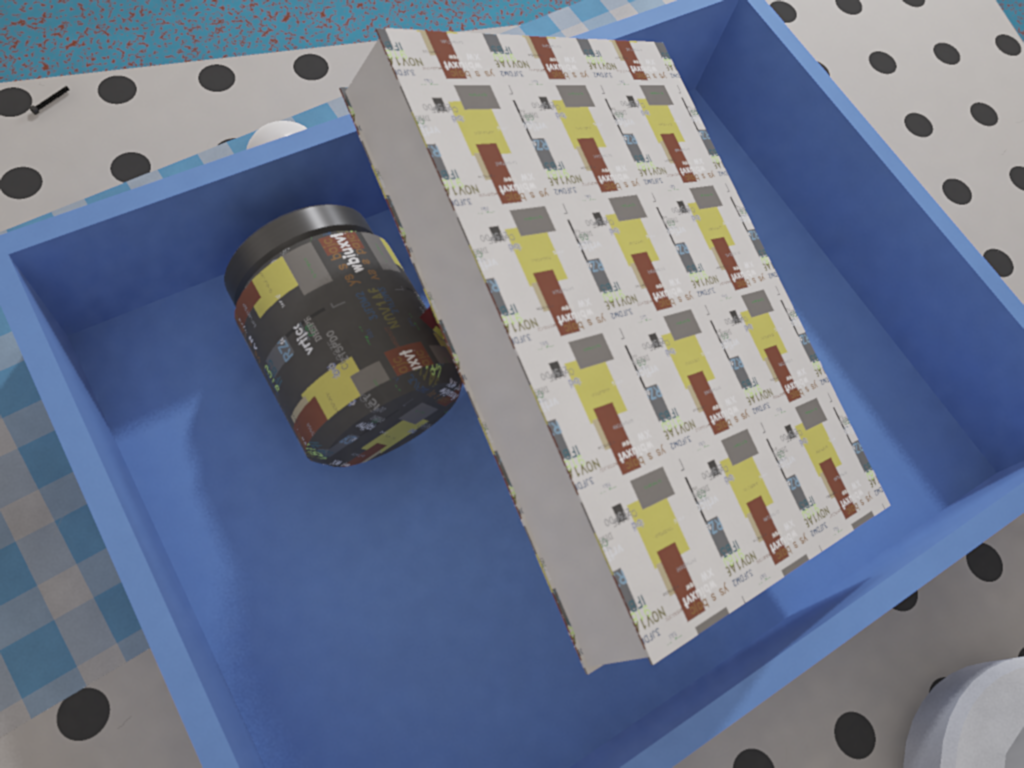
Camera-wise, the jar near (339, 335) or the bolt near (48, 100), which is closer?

The jar is closest.

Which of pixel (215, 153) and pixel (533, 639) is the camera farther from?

That would be pixel (215, 153).

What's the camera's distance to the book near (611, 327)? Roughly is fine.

I'd estimate 300 millimetres.

